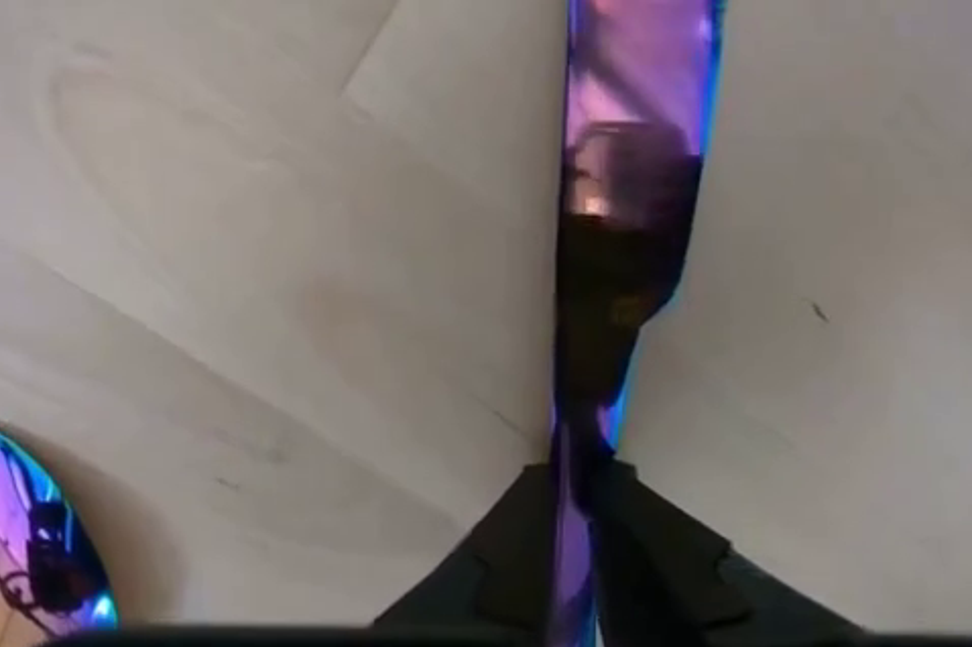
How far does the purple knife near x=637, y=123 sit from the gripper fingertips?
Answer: 5.7 cm
